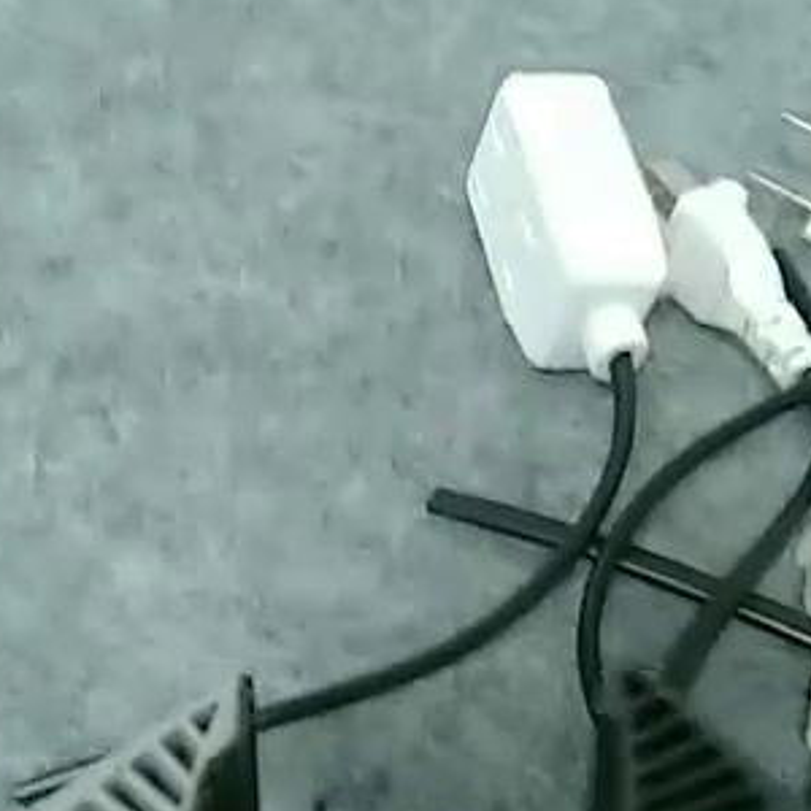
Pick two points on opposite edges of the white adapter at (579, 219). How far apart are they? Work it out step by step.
Physical span ~ 2.5 cm
Endpoints: (485, 251), (649, 197)
Apparent span = sqrt((649 - 485)**2 + (251 - 197)**2) = 173 px
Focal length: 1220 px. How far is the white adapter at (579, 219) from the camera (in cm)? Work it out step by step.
Distance = focal length * physical span / apparent span = 1220 * 2.5 / 173 = 17.6 cm
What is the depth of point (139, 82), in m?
0.190
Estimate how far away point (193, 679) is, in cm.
16.0
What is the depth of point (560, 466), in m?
0.177
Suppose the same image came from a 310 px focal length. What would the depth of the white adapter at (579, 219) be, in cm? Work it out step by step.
Distance = focal length * physical span / apparent span = 310 * 2.5 / 173 = 4.5 cm
